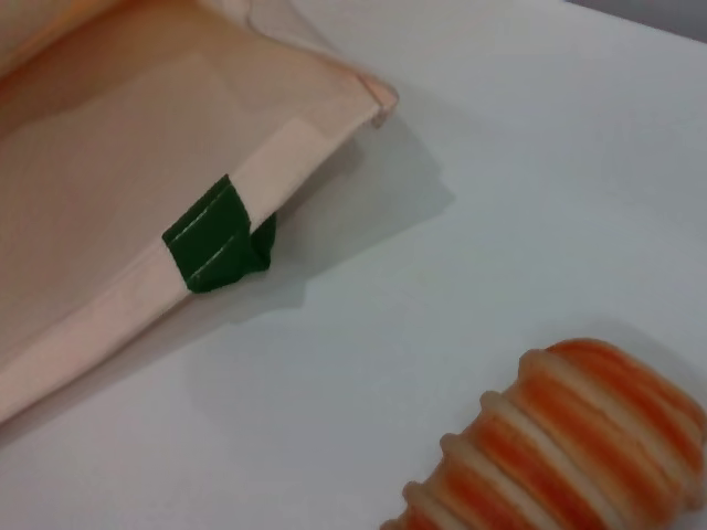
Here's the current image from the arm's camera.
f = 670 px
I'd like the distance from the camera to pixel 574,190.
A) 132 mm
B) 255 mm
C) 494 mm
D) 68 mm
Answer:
B
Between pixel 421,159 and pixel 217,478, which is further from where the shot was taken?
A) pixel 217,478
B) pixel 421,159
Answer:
B
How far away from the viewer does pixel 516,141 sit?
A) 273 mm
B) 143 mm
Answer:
A
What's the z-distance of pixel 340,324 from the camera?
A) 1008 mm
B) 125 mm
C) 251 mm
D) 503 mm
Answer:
C
